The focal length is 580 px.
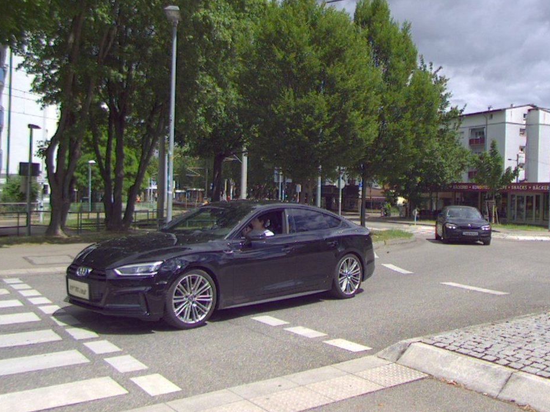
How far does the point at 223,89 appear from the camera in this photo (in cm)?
2007

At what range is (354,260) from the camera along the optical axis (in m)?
8.76

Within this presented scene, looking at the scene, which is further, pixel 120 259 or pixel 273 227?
pixel 273 227

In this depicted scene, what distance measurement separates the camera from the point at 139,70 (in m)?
20.2

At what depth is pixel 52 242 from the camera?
13629 millimetres

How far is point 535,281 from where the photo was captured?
953 centimetres

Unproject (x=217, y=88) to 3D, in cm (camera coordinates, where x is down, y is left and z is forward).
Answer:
(-356, 180, 1809)

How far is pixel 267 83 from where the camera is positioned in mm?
18073

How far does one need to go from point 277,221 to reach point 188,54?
10.7 meters

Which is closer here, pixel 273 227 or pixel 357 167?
pixel 273 227

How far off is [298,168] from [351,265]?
8155 millimetres

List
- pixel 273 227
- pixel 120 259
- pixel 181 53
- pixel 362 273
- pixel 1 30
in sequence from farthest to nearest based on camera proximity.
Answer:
pixel 181 53, pixel 1 30, pixel 362 273, pixel 273 227, pixel 120 259

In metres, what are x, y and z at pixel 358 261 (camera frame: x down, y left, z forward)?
(0.81, -1.27, 8.79)

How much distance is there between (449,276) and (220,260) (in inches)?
199

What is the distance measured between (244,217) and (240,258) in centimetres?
195

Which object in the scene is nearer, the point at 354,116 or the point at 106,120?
the point at 354,116

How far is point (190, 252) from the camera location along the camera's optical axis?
21.8ft

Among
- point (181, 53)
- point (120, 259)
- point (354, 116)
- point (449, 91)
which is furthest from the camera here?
point (449, 91)

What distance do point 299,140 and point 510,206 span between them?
139ft

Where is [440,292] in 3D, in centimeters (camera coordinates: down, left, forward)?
(118, -237, 825)

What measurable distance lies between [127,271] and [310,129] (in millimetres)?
9389

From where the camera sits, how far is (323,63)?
50.4 feet

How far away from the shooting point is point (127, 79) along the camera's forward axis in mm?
19519
